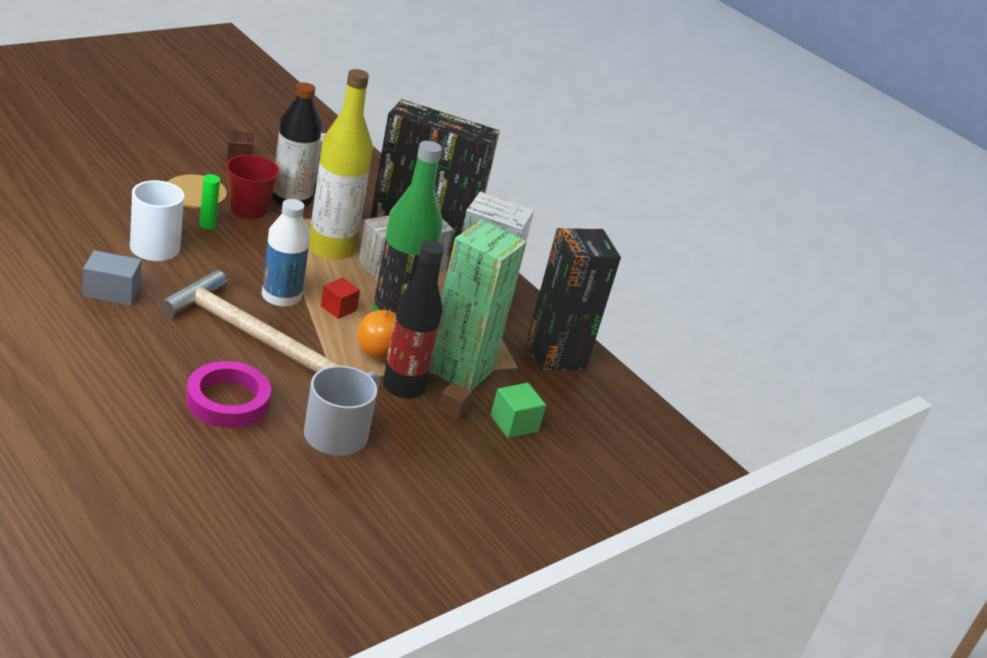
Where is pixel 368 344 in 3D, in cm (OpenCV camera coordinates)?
(-17.3, 2.1, 176.5)

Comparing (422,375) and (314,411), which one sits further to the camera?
(422,375)

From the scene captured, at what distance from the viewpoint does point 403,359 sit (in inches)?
67.19

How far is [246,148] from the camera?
2141mm

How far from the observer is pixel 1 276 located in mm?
1782

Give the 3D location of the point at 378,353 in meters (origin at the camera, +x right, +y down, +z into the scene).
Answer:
(-0.160, 0.034, 1.769)

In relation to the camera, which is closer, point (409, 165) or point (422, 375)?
point (422, 375)

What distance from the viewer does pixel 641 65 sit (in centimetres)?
484.3

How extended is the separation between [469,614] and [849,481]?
0.589 metres

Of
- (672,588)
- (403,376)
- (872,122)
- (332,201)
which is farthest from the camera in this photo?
(872,122)

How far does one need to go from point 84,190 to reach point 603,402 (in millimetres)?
883

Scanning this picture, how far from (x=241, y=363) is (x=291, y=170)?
1.498 feet

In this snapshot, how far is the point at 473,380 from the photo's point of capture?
177.3 cm

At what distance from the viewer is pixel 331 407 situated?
1580 mm

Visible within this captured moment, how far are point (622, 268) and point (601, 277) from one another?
184.9 centimetres

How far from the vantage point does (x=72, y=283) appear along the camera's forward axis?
5.907 ft

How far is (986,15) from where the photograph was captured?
4.715 metres
